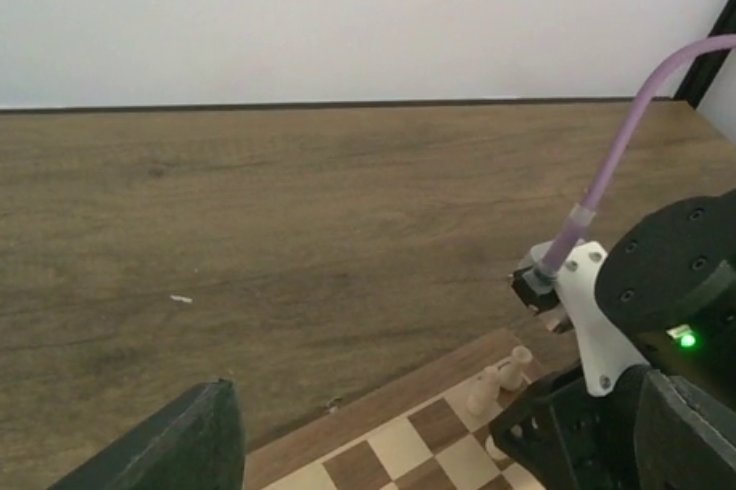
Report fingertip-to-pawn near (511, 375) range. -> 35 cm
In which direction and by how much should the end effector translate sideways to align with the board near (389, 482)? -> left: 3 cm
After going 40 cm forward, am I still short of the board near (389, 482)? -> no
Tell me whether the board near (389, 482) is above or below the gripper axis in the wrist view, and how far. -> down: 24 cm
